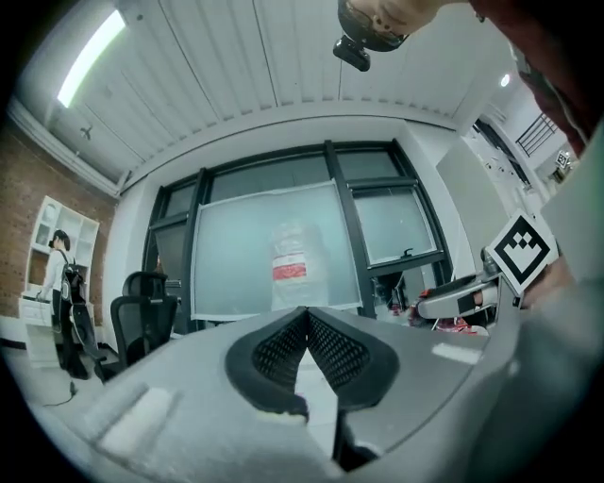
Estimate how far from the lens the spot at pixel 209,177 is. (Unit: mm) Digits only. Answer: 1657
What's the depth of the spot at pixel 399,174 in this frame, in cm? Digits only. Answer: 148.1
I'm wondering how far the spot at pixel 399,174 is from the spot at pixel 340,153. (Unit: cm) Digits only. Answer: 79.7
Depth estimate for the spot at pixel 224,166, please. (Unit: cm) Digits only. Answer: 161.3
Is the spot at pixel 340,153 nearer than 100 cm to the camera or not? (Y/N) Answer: N
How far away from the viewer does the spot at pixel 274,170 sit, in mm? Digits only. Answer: 1640
